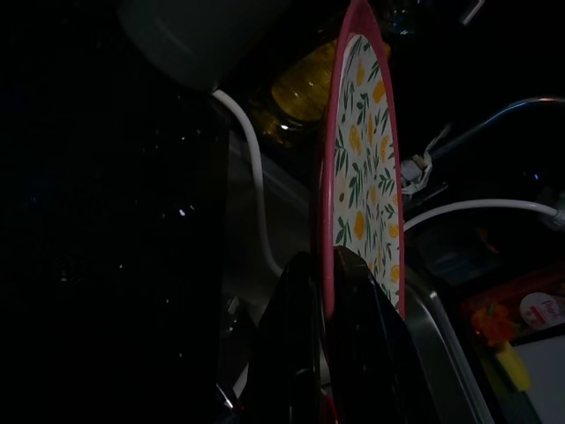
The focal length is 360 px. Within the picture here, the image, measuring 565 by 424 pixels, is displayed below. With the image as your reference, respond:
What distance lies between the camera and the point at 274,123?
0.43 meters

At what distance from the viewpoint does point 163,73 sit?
0.33 meters

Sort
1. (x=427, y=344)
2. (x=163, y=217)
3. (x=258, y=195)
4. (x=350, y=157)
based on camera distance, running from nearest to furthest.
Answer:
(x=350, y=157) < (x=163, y=217) < (x=258, y=195) < (x=427, y=344)

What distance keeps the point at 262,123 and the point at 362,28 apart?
0.909 feet

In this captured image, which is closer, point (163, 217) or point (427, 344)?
point (163, 217)

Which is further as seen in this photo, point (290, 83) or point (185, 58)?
point (290, 83)

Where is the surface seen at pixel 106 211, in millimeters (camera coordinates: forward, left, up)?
(202, 103, 1)

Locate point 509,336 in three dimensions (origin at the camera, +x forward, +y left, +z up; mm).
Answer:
(636, -397, -222)

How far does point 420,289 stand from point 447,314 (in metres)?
0.06

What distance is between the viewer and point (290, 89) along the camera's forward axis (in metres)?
0.41

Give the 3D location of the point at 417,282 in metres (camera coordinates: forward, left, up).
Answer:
(0.618, -0.225, -0.120)

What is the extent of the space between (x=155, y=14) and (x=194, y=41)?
0.03 m

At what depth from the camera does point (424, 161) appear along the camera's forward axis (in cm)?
48.6

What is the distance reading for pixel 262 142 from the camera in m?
0.42

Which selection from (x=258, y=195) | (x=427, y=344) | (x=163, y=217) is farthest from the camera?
(x=427, y=344)

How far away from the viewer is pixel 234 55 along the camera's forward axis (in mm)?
318

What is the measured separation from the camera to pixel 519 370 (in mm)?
644

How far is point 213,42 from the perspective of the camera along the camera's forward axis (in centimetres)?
29.9

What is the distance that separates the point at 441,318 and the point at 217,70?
542 mm

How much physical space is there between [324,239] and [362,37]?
117 mm

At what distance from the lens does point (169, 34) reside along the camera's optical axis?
0.941 feet

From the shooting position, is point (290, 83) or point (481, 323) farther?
point (481, 323)

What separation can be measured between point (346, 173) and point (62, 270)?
0.454 feet
